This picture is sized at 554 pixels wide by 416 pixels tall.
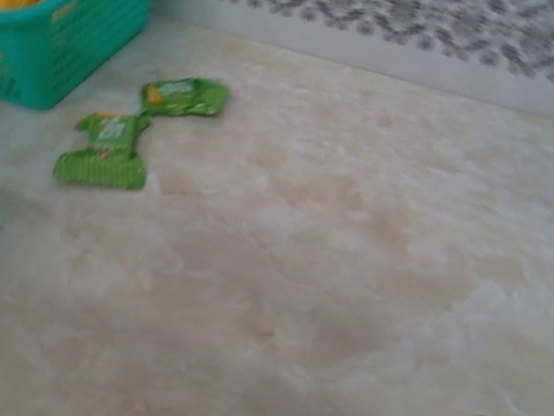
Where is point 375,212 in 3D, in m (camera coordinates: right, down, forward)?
(0.073, 0.004, 0.396)

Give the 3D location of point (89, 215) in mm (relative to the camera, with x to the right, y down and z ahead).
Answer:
(-137, 5, 360)

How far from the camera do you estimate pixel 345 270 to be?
1.151ft

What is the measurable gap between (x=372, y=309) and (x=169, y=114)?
249 millimetres

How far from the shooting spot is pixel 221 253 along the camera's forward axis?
1.143ft

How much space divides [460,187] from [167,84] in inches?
10.46

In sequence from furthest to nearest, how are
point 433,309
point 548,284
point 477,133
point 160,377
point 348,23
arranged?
point 348,23 > point 477,133 > point 548,284 > point 433,309 > point 160,377

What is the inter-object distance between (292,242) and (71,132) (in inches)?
8.51

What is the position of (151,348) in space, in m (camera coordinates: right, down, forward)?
(-0.074, 0.083, 0.289)

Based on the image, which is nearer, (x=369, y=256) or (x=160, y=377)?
(x=160, y=377)

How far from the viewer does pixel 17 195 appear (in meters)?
0.366

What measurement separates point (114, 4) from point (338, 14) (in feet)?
0.713

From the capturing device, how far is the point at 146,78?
49.8cm

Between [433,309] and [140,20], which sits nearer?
[433,309]

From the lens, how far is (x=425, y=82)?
53.7 centimetres

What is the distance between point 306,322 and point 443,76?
0.323 m

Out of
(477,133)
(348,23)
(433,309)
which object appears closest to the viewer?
(433,309)

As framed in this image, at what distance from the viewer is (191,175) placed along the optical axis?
0.404 meters

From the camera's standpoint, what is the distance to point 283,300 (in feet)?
1.071

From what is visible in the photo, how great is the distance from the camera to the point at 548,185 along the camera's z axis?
444 millimetres

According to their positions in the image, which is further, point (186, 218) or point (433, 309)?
point (186, 218)

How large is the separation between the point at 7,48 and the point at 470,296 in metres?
0.381

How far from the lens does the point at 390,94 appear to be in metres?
0.520
